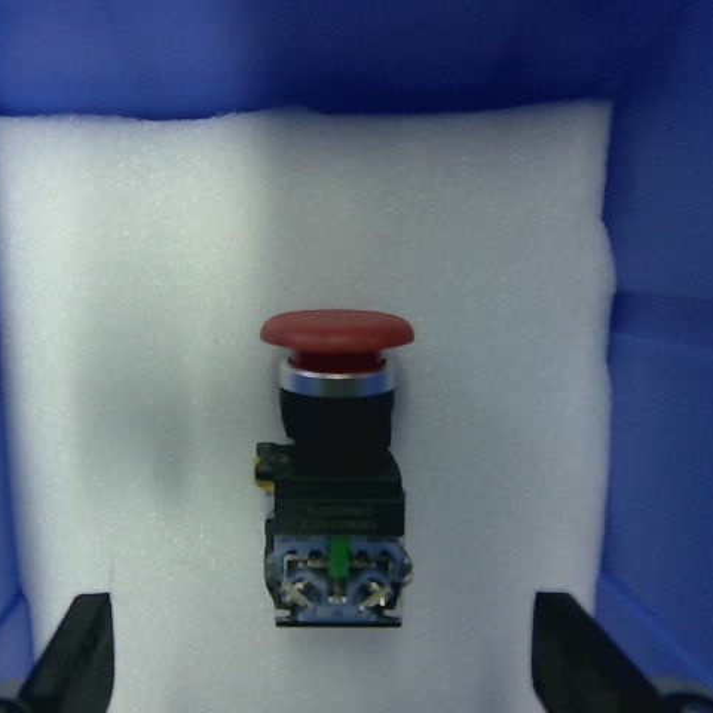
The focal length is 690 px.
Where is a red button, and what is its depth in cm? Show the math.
Position in the image: (329, 340)
Edge pixels: (265, 340), (412, 340)
Span in pixels = 412 - 265 = 147 px
Real span ≈ 3.6 cm
Depth = focal length · real span / span in pixels = 690 · 3.6 / 147 = 16.9 cm
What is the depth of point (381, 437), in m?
0.173
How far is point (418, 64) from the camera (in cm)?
17.3
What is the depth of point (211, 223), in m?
0.191
